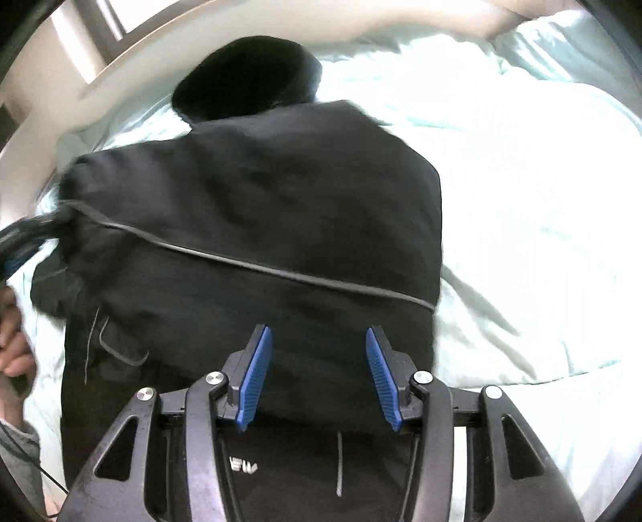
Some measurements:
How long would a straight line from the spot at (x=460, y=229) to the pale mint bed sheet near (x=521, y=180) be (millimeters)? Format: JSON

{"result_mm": 127}

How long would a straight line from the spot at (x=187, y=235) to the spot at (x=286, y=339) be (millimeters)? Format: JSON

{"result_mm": 100}

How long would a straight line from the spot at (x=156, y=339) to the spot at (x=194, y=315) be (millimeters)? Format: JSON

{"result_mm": 37}

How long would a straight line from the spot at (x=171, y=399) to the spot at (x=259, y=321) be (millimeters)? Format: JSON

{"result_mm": 86}

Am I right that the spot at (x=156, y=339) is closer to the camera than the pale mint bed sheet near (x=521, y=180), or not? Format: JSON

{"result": true}

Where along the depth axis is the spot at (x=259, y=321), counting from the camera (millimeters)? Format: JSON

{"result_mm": 150}

